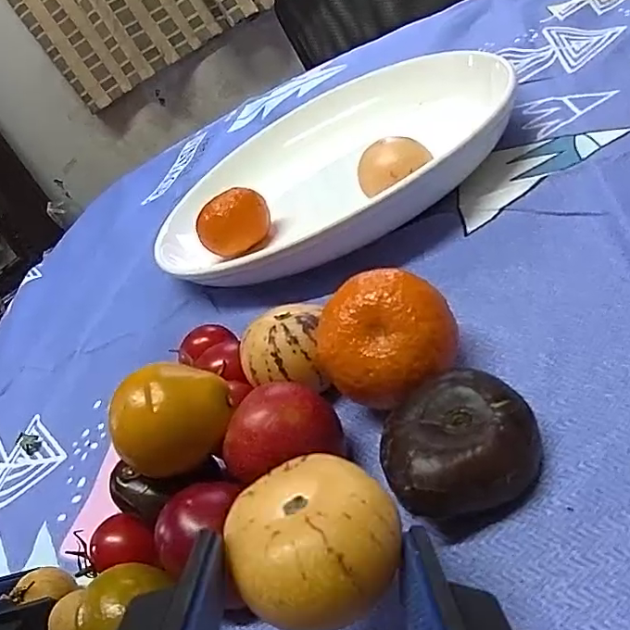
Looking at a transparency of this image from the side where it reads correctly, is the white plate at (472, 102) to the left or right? right
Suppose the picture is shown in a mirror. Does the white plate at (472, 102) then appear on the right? no
